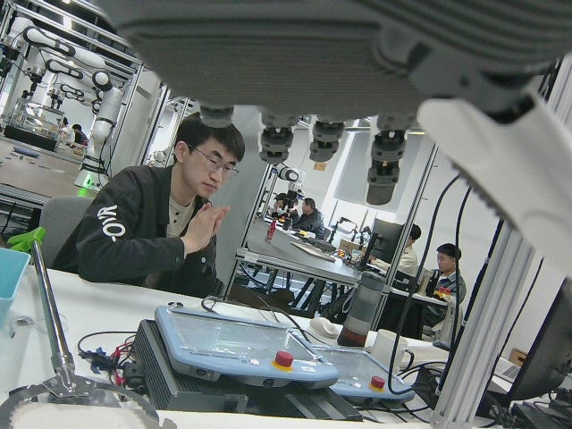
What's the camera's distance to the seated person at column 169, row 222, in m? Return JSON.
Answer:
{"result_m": 1.172}
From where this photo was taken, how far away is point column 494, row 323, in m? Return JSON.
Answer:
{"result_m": 0.730}
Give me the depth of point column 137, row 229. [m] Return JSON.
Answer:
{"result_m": 1.100}
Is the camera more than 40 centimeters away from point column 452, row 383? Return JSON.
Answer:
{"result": true}
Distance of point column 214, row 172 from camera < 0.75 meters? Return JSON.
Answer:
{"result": false}
